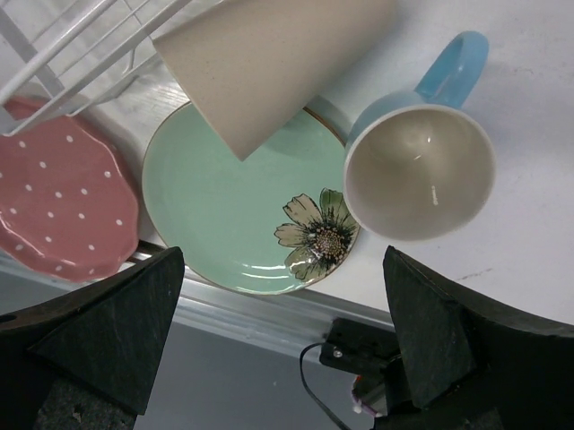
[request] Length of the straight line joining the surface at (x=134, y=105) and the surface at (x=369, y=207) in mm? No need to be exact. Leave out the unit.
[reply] 225
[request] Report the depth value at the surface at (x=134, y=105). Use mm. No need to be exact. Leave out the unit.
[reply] 306
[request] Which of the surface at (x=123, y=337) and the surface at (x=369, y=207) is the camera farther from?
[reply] surface at (x=369, y=207)
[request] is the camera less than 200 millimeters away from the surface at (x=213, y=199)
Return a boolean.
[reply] False
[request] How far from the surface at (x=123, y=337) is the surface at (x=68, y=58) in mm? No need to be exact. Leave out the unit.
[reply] 295
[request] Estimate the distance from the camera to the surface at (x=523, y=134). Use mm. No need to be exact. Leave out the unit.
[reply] 272
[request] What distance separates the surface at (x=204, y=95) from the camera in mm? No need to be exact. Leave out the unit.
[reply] 182
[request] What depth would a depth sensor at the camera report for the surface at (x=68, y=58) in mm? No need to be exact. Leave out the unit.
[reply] 296
